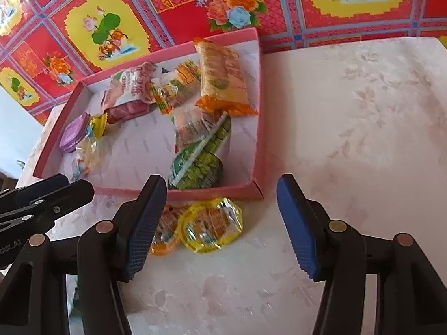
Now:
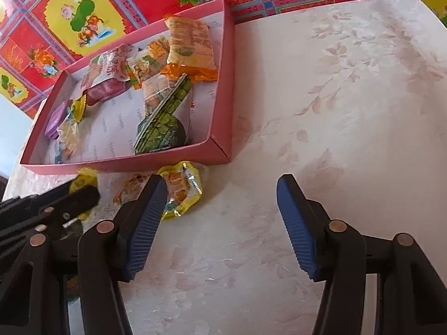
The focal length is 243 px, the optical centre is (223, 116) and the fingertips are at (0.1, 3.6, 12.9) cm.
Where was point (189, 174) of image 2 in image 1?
[229, 212]
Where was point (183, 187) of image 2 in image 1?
[223, 223]
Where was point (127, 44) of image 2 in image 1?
[150, 63]
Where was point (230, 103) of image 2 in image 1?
[263, 140]
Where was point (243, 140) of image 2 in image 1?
[275, 178]
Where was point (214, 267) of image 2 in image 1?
[246, 296]
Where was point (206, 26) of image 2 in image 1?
[236, 54]
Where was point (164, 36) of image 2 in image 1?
[192, 60]
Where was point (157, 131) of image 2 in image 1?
[199, 170]
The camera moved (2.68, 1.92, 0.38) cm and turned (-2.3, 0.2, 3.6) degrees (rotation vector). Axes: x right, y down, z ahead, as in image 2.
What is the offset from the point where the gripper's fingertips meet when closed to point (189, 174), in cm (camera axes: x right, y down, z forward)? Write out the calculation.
In image 1: (229, 212)
Lens distortion: small
Corrected for the turn = (229, 212) rotated by (2.3, -0.2, -3.6) degrees = (234, 200)
Parallax in x = 234 - 189 = 45 px
Pixels from centre = 234 - 223 = 11 px
Depth = (focal length * move right - pixels from centre * move ahead) / parallax = (243 * 2.68 - 11 * 0.38) / 45 = (651.24 - 4.18) / 45 = 647.06 / 45 = 14.4 cm
Right of the camera = (x - centre x) * depth / focal length = (189 - 223) * 14.4 / 243 = -2.0 cm
Down from the camera = (y - centre y) * depth / focal length = (174 - 116) * 14.4 / 243 = 3.4 cm
From the fingertips = (right, down, depth) - fingertips = (-2.0, 3.4, 14.4) - (0.1, 3.6, 12.9) = (-2.1, -0.2, 1.5) cm
Between the fingers? maybe
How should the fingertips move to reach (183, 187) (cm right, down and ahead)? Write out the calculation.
In image 1: (223, 223)
Lens distortion: small
Corrected for the turn = (223, 223) rotated by (2.3, -0.2, -3.6) degrees = (228, 211)
Parallax in x = 228 - 183 = 45 px
Pixels from centre = 228 - 223 = 5 px
Depth = (focal length * move right - pixels from centre * move ahead) / parallax = (243 * 2.68 - 5 * 0.38) / 45 = (651.24 - 1.9) / 45 = 649.34 / 45 = 14.4 cm
Right of the camera ~ -2.4 cm
Down from the camera ~ 4.4 cm
From the fingertips = (right, down, depth) - fingertips = (-2.4, 4.4, 14.4) - (0.1, 3.6, 12.9) = (-2.5, 0.8, 1.5) cm
Between the fingers? maybe
